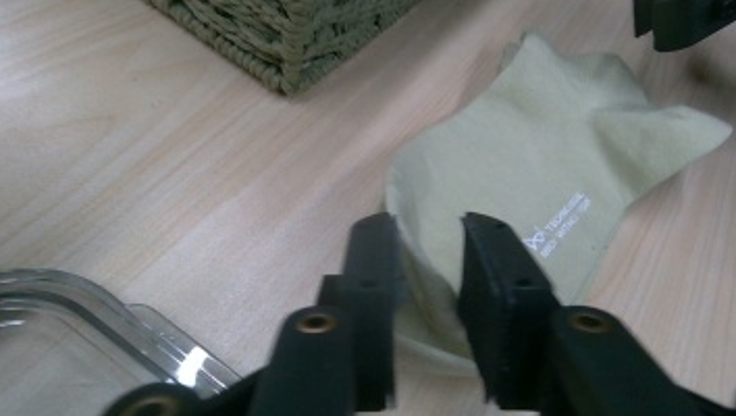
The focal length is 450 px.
Query: Guess how far the surface at (730, 390) is from the lens. Round it.
Result: About 6 inches
Query: I want to know how far the surface at (294, 202) is from the camera. Round it.
Result: About 6 inches
Query: What's the camera depth reading for the surface at (154, 142)? Round it.
Result: About 6 inches
Query: Of the surface at (271, 9) and the surface at (102, 346), which lies nearer to the camera?
Result: The surface at (102, 346)
Query: What's the distance to the surface at (136, 338) from the camera position? Round it.
Result: About 5 inches
Query: How far does the camera sit from the surface at (429, 379)? Round it.
Result: About 5 inches
Query: Tell me the distance between the surface at (154, 142) and the surface at (271, 9). Round it.
Result: About 2 inches
Query: What is the true 3D distance from the surface at (294, 202) to the surface at (102, 346)? Round it.
Result: About 3 inches
